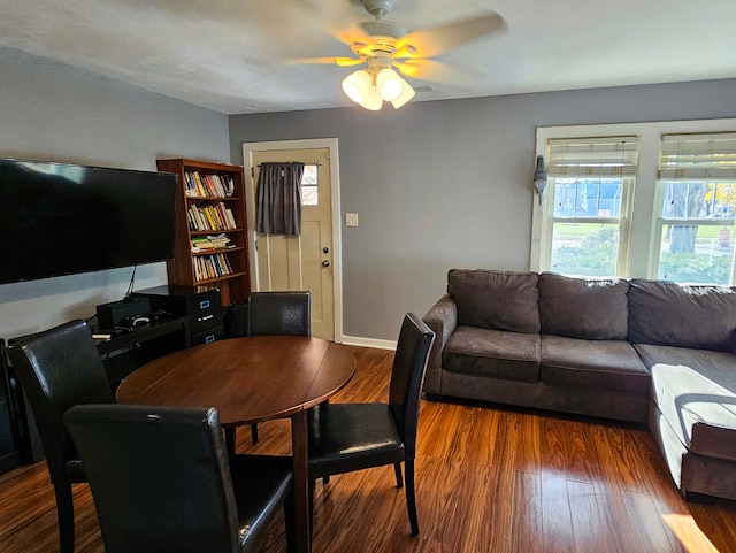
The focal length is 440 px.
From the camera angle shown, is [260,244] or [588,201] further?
[260,244]

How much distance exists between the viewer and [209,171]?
4.20 metres

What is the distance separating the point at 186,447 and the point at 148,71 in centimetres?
281

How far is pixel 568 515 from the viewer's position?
6.63 feet

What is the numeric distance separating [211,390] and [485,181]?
297 centimetres

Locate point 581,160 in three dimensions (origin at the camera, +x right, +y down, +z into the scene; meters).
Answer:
(1.71, -0.93, 3.53)

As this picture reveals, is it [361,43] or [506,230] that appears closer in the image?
[361,43]

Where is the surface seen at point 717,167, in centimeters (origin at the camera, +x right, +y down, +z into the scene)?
(257, -81, 323)

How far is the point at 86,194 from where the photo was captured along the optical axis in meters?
2.74

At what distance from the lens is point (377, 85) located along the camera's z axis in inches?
87.3

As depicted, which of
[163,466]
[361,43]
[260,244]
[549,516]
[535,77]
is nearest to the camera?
[163,466]

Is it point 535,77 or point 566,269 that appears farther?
point 566,269

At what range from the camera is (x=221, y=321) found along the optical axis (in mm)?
3658

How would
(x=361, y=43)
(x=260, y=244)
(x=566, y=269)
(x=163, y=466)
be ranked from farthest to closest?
(x=260, y=244), (x=566, y=269), (x=361, y=43), (x=163, y=466)

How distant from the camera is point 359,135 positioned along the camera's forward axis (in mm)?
4125

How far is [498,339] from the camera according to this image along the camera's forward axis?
125 inches

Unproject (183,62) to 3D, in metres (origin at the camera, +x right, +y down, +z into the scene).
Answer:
(-1.17, -1.36, 2.79)

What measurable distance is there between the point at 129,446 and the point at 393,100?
1964mm

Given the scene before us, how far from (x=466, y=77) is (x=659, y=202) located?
5.95ft

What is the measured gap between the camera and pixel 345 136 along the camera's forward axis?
4.17m

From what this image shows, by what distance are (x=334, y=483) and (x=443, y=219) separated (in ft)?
8.17

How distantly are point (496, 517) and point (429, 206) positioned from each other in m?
2.65

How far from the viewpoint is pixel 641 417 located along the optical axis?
272cm
